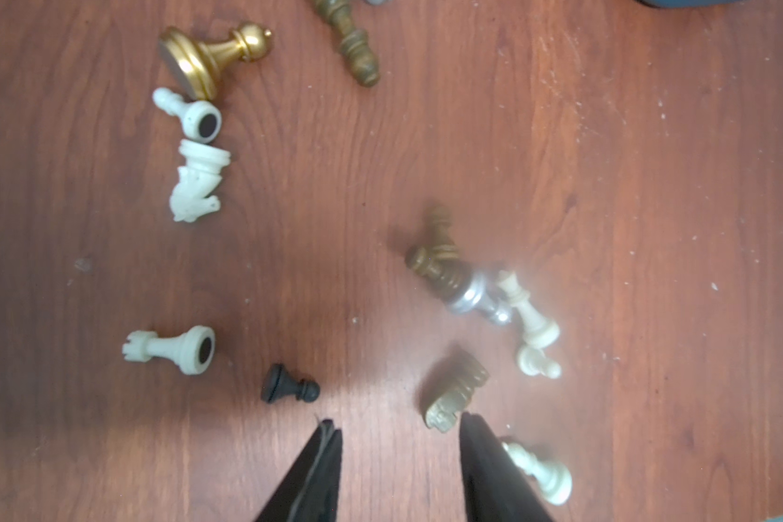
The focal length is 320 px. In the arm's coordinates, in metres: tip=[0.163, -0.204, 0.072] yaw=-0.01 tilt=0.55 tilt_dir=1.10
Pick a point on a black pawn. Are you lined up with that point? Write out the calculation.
Black pawn: at (280, 386)
Spot straight below the gripper: (372, 354)
Offset right in the image ~ -0.042 m
Offset up in the image ~ -0.006 m
Image right, in the arm's axes = (cos(yaw), sin(yaw)) = (cos(-0.01), sin(-0.01)) = (1.000, -0.010)
Image up, in the arm's axes = (-sin(yaw), cos(yaw)) = (0.010, 1.000)
Move = offset right * image right + offset up * image up = -0.042 * (1.000, -0.010) + (-0.006) * (0.010, 1.000) = (-0.042, -0.006) m
Target = tip + move = (0.163, -0.204) + (-0.042, -0.006) = (0.121, -0.210) m
Distance to move = sqrt((-0.042)**2 + (-0.006)**2) = 0.042 m
Lined up (within 0.02 m)? 0.042 >= 0.02, so no
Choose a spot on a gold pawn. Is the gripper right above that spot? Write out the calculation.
Gold pawn: at (196, 61)
Spot straight below the gripper: (372, 354)
Offset right in the image ~ -0.071 m
Offset up in the image ~ 0.116 m
Image right, in the arm's axes = (cos(yaw), sin(yaw)) = (cos(-0.01), sin(-0.01)) = (1.000, -0.010)
Image up, in the arm's axes = (-sin(yaw), cos(yaw)) = (0.010, 1.000)
Move = offset right * image right + offset up * image up = -0.071 * (1.000, -0.010) + 0.116 * (0.010, 1.000) = (-0.070, 0.117) m
Target = tip + move = (0.163, -0.204) + (-0.070, 0.117) = (0.093, -0.087) m
Distance to move = sqrt((-0.070)**2 + 0.117**2) = 0.136 m
Lined up (within 0.02 m)? 0.136 >= 0.02, so no
